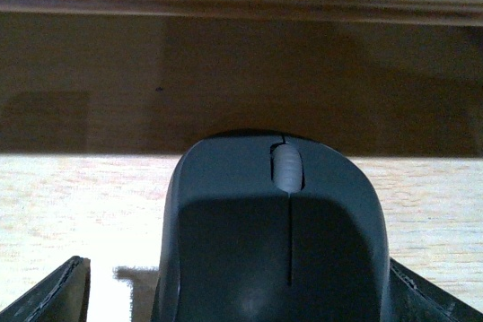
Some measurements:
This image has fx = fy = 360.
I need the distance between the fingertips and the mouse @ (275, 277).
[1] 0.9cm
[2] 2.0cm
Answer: 2
